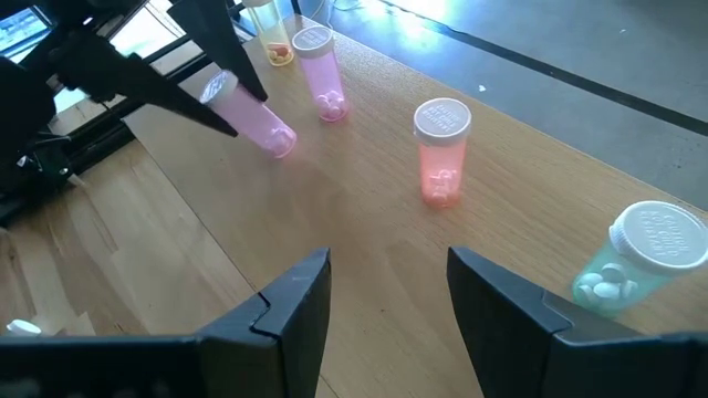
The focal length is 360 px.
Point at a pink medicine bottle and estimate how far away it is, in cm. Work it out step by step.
Pixel: (249, 117)
Edges: (237, 131), (260, 102)
Apparent size = sqrt((260 - 237)**2 + (131 - 102)**2) = 37 px
Real size ~ 2.4 cm
Distance = focal length * real size / apparent size = 360 * 2.4 / 37 = 23.4 cm
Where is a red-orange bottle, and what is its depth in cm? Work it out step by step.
Pixel: (440, 154)
Edges: (418, 148), (465, 156)
Apparent size = sqrt((465 - 418)**2 + (156 - 148)**2) = 48 px
Real size ~ 2.4 cm
Distance = focal length * real size / apparent size = 360 * 2.4 / 48 = 18.0 cm
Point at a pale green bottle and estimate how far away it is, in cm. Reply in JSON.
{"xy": [641, 257], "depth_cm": 11.8}
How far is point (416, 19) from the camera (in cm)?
207.0
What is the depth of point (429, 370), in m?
0.165
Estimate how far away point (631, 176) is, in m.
0.203
